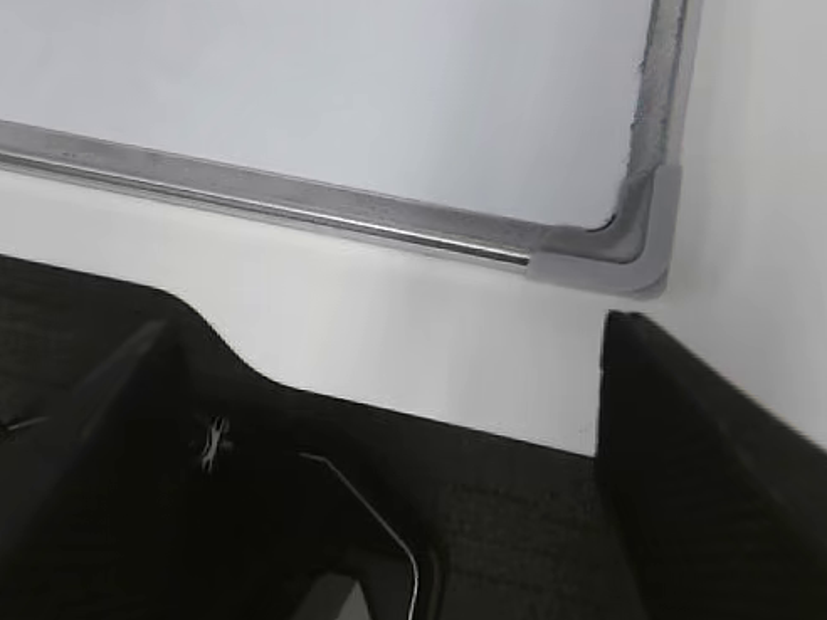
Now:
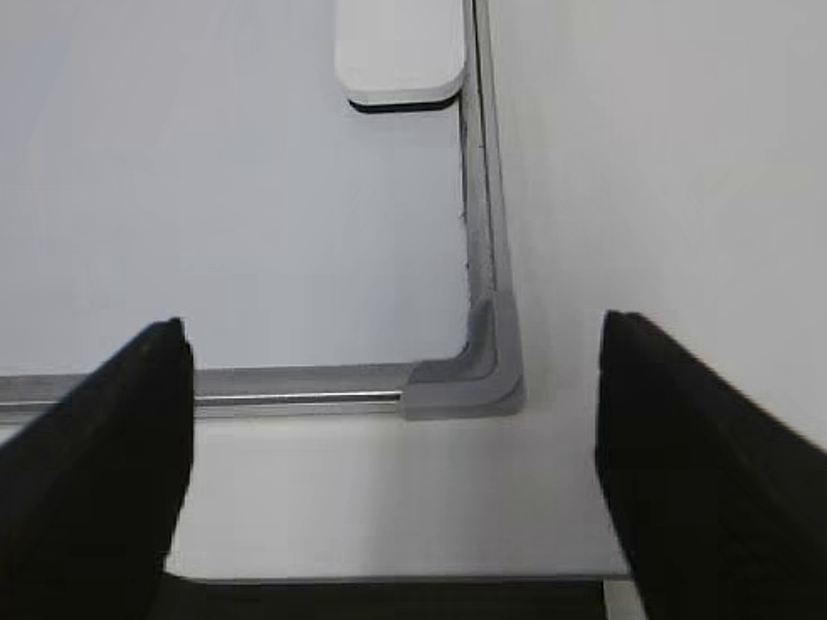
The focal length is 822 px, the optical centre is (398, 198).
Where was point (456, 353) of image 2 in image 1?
[598, 225]
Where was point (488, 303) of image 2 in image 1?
[648, 175]
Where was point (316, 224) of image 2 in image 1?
[468, 38]
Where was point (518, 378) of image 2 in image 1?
[662, 272]
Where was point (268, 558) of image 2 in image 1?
[363, 386]
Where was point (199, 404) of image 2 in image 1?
[314, 219]
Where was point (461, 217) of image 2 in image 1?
[639, 65]
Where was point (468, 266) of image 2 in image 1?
[634, 126]
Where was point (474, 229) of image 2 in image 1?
[652, 83]
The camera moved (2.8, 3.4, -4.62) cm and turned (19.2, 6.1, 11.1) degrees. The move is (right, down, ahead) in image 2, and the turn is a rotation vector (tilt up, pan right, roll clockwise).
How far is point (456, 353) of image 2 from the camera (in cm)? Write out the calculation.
In image 1: (598, 225)
Lens distortion: small
Without the rotation = (598, 225) rotated by (-19.2, -6.1, -11.1) degrees = (546, 476)
Parallax in y = 476 - 353 = 123 px
Pixels from centre = 476 - 198 = 278 px
Depth = (focal length * move down - pixels from centre * move ahead) / parallax = (822 * 3.4 - 278 * (-4.62)) / 123 = (2794.8 - (-1284.36)) / 123 = 4079.16 / 123 = 33.2 cm
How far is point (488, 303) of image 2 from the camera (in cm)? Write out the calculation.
In image 1: (648, 175)
Lens distortion: small
Without the rotation = (648, 175) rotated by (-19.2, -6.1, -11.1) degrees = (580, 413)
Parallax in y = 413 - 303 = 110 px
Pixels from centre = 413 - 198 = 215 px
Depth = (focal length * move down - pixels from centre * move ahead) / parallax = (822 * 3.4 - 215 * (-4.62)) / 110 = (2794.8 - (-993.3)) / 110 = 3788.1 / 110 = 34.4 cm
